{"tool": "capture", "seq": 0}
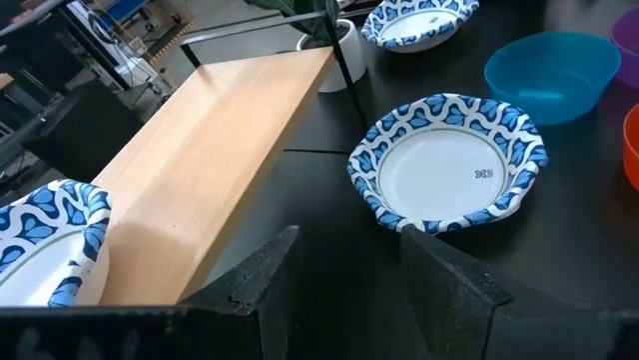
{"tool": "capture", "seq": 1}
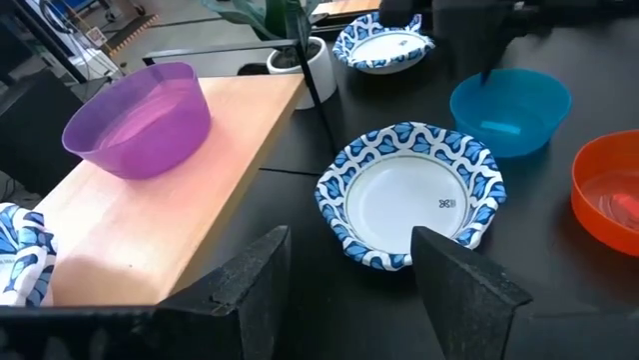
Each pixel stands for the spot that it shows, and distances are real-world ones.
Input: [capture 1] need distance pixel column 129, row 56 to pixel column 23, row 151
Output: 217.9 centimetres
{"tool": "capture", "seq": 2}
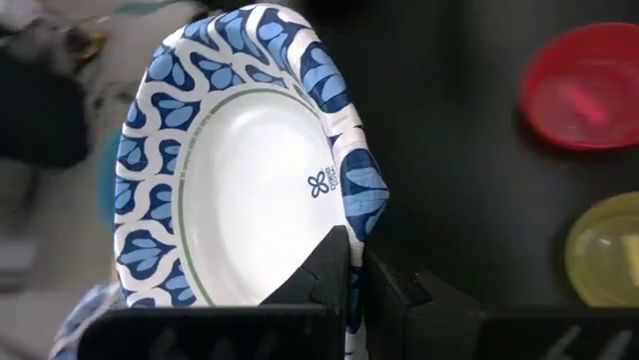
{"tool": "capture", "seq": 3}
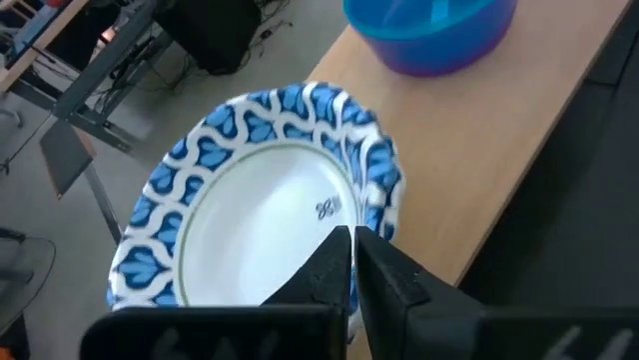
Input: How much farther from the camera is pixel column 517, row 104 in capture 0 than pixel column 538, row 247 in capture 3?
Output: 6.7 centimetres
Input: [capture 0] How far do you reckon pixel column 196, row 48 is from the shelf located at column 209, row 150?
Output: 17.9 centimetres
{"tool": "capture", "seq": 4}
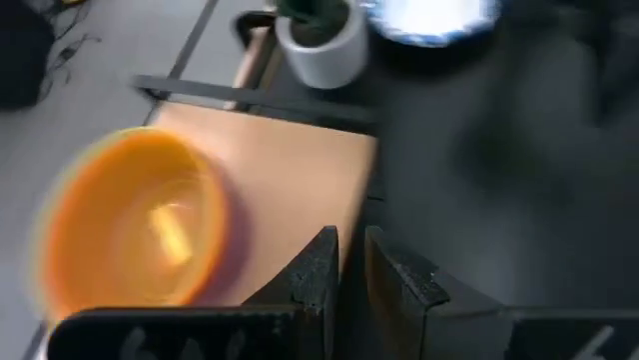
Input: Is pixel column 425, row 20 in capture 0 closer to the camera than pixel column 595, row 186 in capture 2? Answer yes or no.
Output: no
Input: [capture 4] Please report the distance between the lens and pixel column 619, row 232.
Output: 30.7 centimetres
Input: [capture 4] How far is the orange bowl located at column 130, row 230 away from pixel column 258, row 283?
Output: 9.7 centimetres
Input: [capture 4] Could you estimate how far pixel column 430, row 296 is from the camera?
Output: 6.2 centimetres
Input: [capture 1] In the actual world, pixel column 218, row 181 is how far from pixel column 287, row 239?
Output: 16.0 centimetres
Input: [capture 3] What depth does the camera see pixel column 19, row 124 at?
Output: 375.9 centimetres
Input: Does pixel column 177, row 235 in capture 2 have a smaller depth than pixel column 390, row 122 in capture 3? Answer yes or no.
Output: yes
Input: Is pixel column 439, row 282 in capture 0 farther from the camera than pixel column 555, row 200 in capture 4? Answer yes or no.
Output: no
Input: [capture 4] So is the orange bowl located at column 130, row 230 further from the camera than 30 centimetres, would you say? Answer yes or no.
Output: no
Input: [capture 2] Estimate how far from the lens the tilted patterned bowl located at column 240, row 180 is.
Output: 17.7 centimetres
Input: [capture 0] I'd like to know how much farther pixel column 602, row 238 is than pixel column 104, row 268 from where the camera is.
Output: 5.3 centimetres
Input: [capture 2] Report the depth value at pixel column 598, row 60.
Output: 32.1 centimetres
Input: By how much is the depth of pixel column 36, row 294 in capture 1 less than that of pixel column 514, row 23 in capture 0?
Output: 31.3 centimetres
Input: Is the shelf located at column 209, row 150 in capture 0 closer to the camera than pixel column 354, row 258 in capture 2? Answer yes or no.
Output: no
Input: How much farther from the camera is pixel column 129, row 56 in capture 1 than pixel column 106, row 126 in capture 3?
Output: 87.5 centimetres
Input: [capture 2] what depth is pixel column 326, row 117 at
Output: 10.1 centimetres
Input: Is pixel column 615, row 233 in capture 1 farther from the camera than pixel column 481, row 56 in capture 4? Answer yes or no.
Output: no
